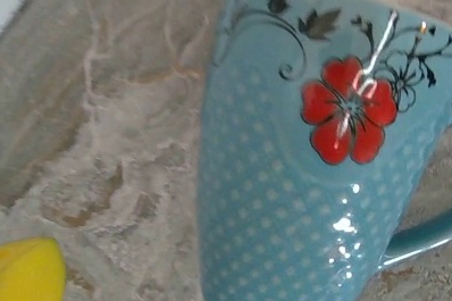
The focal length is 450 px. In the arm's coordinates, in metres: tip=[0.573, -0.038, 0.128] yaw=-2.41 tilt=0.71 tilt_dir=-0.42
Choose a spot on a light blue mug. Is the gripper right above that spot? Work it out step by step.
Light blue mug: at (328, 178)
Going straight down, the gripper lands at: (319, 245)
Offset right in the image ≈ 0.004 m
Offset up in the image ≈ 0.018 m
Image right, in the arm's axes = (cos(yaw), sin(yaw)) = (cos(-2.41), sin(-2.41)) = (-0.744, -0.668)
Image up, in the arm's axes = (-sin(yaw), cos(yaw)) = (0.668, -0.744)
Move = offset right × image right + offset up × image up = 0.004 × (-0.744, -0.668) + 0.018 × (0.668, -0.744) = (0.009, -0.016) m
Goal = tip + move = (0.573, -0.038) + (0.009, -0.016) = (0.582, -0.054) m
Distance to move = √(0.009² + (-0.016)²) = 0.018 m
Lined up (within 0.02 m)? 0.018 < 0.02, so yes
